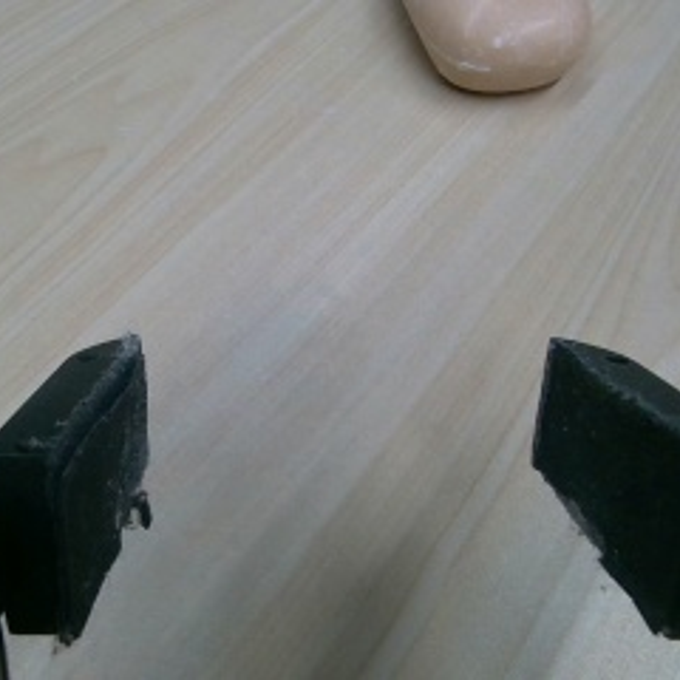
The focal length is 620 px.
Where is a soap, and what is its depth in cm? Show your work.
Location: (502, 46)
Edge pixels: (426, 46), (585, 46)
Apparent size = 585 - 426 = 159 px
Physical size: about 4.9 cm
Depth = focal length * physical size / apparent size = 620 * 4.9 / 159 = 19.1 cm
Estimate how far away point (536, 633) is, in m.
0.123
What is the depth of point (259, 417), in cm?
14.9
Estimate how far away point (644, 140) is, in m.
0.191
